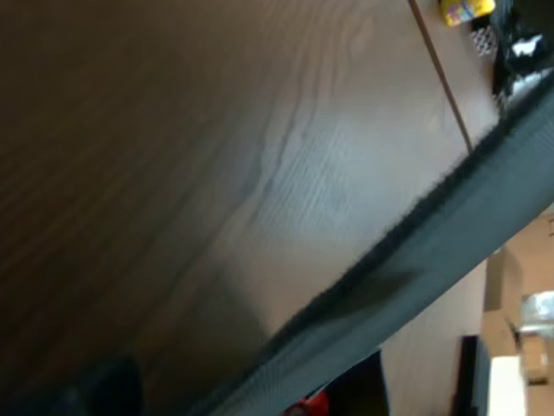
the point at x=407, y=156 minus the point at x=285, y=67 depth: 181 millimeters.
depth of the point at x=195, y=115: 304 millimeters.
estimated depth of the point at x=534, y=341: 3135 millimeters.
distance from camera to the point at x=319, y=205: 394 millimeters.
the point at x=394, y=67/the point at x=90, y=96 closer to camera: The point at x=90, y=96.
